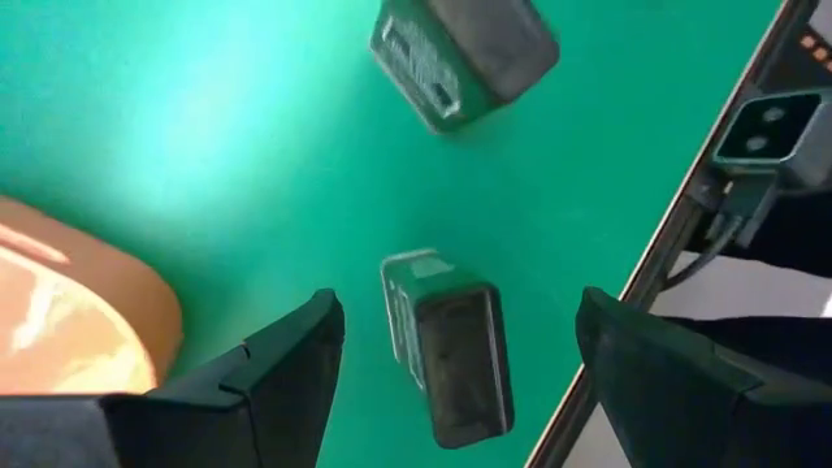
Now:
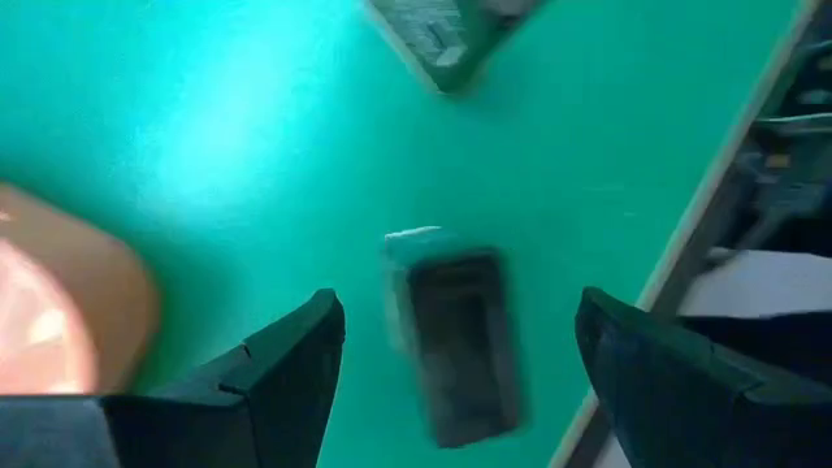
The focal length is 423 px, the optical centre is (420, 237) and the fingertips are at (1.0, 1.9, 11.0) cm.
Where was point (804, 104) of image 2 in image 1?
[748, 148]
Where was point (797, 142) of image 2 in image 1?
[743, 179]
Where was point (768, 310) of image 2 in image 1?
[725, 314]
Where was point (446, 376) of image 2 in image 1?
[447, 389]
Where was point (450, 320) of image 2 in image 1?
[451, 343]
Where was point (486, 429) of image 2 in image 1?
[481, 433]
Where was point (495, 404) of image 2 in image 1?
[488, 412]
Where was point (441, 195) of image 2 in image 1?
[436, 221]
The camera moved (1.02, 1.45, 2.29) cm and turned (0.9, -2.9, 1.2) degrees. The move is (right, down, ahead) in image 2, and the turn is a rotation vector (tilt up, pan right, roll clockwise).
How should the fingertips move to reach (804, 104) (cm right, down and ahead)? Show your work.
Same point in image 1: (748, 148)
Lens distortion: small
Without the rotation = (748, 148) rotated by (-0.9, 2.9, -1.2) degrees = (781, 144)
Shift in y = 144 − 104 = 40 px
Pixels from centre = 144 − 237 = -93 px
Depth = (focal length × move down − pixels from centre × move ahead) / shift = (423 × 1.45 − (-93) × 2.29) / 40 = (613.35 − (-212.97)) / 40 = 826.32 / 40 = 20.7 cm
Right of the camera ≈ 19.1 cm
Down from the camera ≈ -6.6 cm
From the fingertips = (right, down, depth) − fingertips = (19.1, -6.6, 20.7) − (1.0, 1.9, 11.0) = (18.1, -8.5, 9.7) cm
If I closed now, would that point be between the fingertips? no
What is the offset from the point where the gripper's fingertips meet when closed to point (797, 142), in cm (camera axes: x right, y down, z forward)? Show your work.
Same point in image 1: (743, 179)
Lens distortion: small
Without the rotation = (743, 179) rotated by (-0.9, 2.9, -1.2) degrees = (776, 176)
Shift in y = 176 − 142 = 34 px
Pixels from centre = 176 − 237 = -61 px
Depth = (focal length × move down − pixels from centre × move ahead) / shift = (423 × 1.45 − (-61) × 2.29) / 34 = (613.35 − (-139.69)) / 34 = 753.04 / 34 = 22.1 cm
Right of the camera ≈ 20.0 cm
Down from the camera ≈ -5.1 cm
From the fingertips = (right, down, depth) − fingertips = (20.0, -5.1, 22.1) − (1.0, 1.9, 11.0) = (19.0, -7.0, 11.1) cm
If I closed now, would that point be between the fingertips? no
